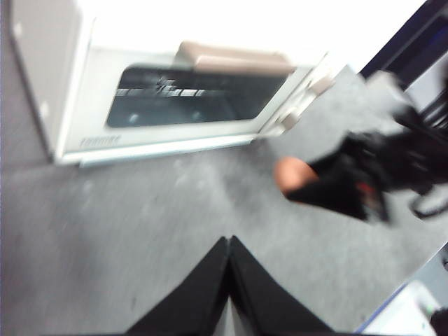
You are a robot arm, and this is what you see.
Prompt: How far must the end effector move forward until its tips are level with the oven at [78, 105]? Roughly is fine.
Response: Looks like 7 inches.

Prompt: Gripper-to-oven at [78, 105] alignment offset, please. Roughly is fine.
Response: Shift 5 inches left and 1 inch up.

